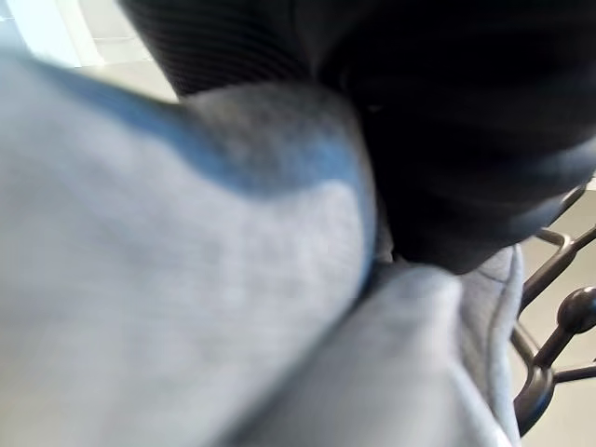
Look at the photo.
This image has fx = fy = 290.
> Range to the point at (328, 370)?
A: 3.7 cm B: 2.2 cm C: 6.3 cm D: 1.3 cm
C
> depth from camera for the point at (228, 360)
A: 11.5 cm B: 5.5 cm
B
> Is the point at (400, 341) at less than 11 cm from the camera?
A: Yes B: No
A
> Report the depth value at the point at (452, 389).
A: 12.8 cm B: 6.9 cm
B
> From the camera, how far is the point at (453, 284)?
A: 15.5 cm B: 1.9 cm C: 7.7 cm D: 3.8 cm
C
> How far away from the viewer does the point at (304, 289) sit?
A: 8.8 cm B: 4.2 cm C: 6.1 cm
C
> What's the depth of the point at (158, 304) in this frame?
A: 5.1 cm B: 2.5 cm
A
